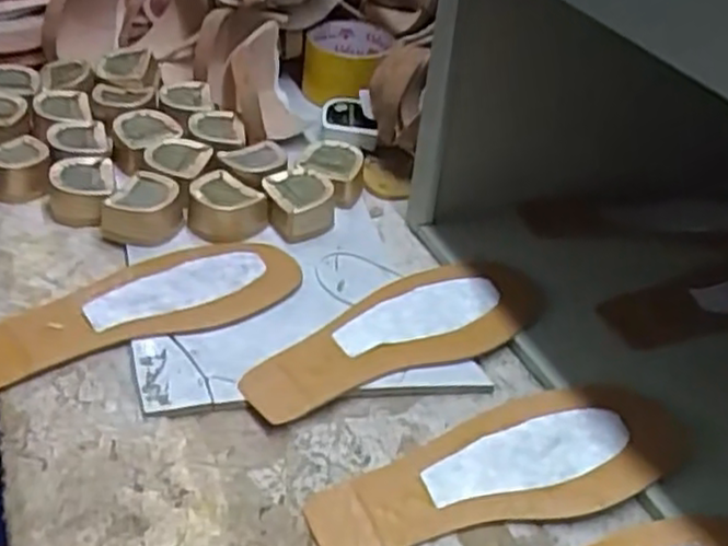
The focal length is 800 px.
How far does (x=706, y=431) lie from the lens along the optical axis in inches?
18.00

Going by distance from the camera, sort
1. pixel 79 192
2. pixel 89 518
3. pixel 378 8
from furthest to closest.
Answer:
1. pixel 378 8
2. pixel 79 192
3. pixel 89 518

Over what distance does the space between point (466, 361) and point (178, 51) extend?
44.9 cm

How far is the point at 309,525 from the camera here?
404 mm

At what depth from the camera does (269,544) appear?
0.396m

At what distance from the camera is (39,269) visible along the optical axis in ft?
1.722

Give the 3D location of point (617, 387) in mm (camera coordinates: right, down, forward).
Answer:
(149, 67, 475)

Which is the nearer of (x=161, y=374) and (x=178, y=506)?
(x=178, y=506)

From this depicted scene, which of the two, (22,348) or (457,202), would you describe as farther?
(457,202)

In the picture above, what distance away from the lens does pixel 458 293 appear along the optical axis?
531mm

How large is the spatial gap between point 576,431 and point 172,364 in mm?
233

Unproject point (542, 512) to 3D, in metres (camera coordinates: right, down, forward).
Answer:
(0.093, 0.124, 0.420)

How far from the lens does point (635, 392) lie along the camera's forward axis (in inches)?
18.70

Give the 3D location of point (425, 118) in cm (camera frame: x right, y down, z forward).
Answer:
(4.7, -11.9, 61.2)

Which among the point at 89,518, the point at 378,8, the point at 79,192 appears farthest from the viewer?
the point at 378,8

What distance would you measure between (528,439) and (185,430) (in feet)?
0.620

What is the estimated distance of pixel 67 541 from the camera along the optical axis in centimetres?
38.2

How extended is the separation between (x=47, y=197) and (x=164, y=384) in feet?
0.687

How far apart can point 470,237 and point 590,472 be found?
0.676ft

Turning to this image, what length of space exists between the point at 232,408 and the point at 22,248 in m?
0.200

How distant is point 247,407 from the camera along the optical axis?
453 mm

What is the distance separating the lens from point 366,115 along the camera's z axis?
67.7 centimetres

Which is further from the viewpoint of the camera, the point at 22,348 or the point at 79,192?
the point at 79,192
